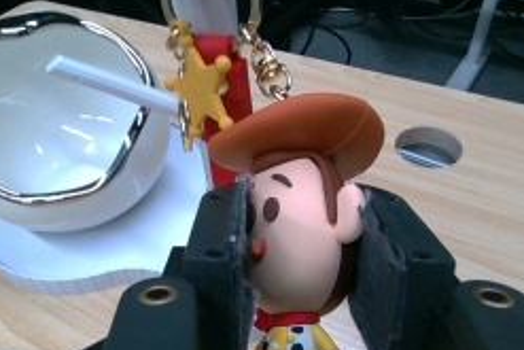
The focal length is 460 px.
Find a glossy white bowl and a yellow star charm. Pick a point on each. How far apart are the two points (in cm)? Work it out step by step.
Glossy white bowl: pixel (54, 147), depth ~ 32.4 cm
Yellow star charm: pixel (200, 85), depth ~ 14.0 cm
Offset across the image ~ 12.7 cm
Depth offset = 32.4 - 14.0 = 18.4 cm
Straight-line distance = sqrt(offset across the image**2 + depth offset**2) = sqrt(12.7**2 + 18.4**2) = 22.4 cm
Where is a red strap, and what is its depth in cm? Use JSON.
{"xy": [213, 43], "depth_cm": 13.9}
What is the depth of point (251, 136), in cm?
9.8
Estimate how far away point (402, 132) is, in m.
0.371
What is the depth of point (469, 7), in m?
1.701
